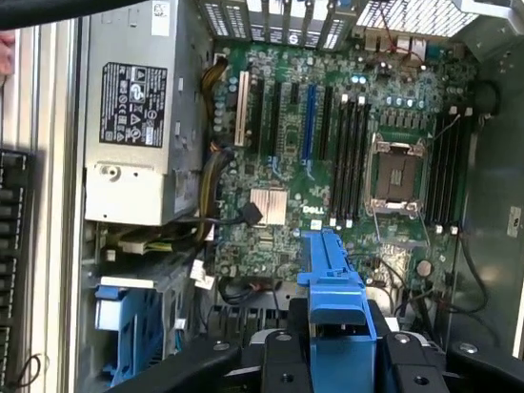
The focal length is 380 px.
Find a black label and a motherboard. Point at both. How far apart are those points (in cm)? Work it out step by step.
Black label: pixel (134, 89), depth ≈ 30.0 cm
Motherboard: pixel (333, 136), depth ≈ 46.4 cm
Offset across the image ≈ 17.3 cm
Depth offset = 46.4 - 30.0 = 16.4 cm
Straight-line distance = √(offset across the image² + depth offset²) = √(17.3² + 16.4²) = 23.8 cm
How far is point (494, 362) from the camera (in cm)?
9.5
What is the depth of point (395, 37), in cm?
43.5
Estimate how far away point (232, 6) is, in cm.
34.8
